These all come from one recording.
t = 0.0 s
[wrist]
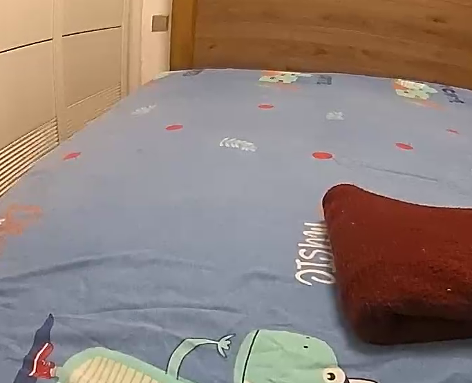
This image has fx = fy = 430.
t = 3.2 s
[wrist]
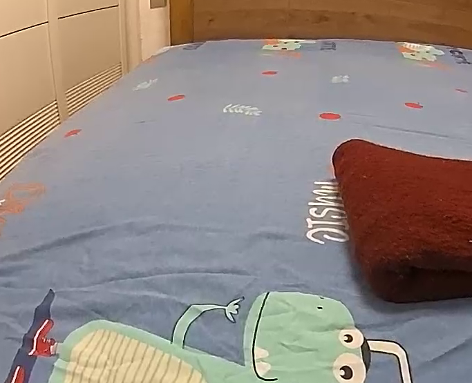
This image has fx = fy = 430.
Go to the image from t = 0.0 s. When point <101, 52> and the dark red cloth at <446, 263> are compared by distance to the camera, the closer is the dark red cloth at <446, 263>.
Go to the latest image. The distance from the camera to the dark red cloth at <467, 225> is 13.4 in.
